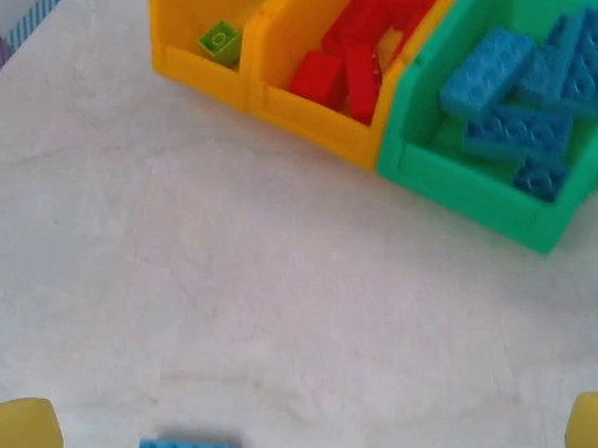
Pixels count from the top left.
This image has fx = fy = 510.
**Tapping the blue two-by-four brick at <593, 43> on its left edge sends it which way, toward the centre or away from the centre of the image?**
away from the centre

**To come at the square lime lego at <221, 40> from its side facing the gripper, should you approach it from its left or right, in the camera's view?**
right

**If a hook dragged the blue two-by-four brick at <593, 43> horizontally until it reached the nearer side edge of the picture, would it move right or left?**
right

